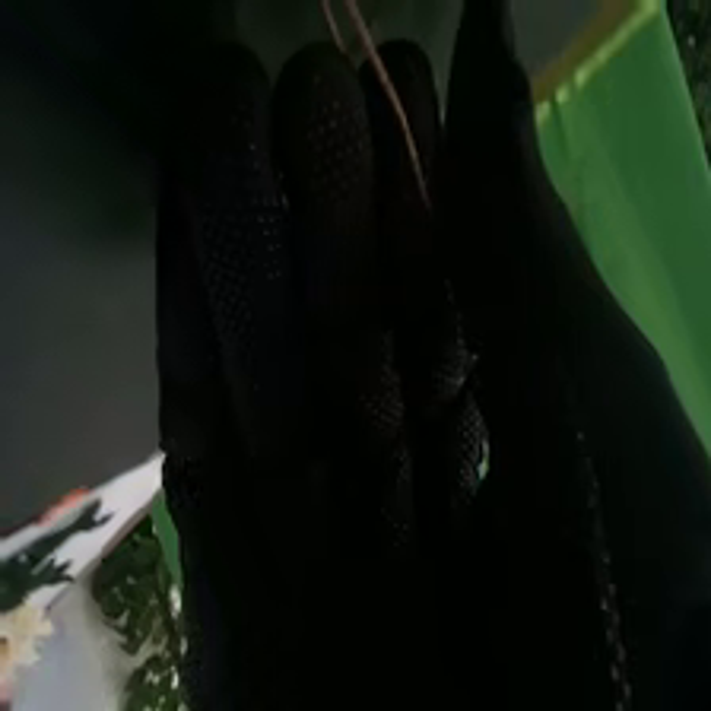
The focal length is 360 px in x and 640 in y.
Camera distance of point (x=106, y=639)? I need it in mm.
I'd say 2718 millimetres.

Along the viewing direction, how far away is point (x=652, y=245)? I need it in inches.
Depth: 44.9 inches.

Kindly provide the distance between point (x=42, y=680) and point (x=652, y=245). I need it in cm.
Roughly 369.8 centimetres in a straight line.

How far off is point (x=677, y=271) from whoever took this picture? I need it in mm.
It's 1133 millimetres away.

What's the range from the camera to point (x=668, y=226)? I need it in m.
It's roughly 1.127 metres from the lens.

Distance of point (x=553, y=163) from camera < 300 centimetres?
yes

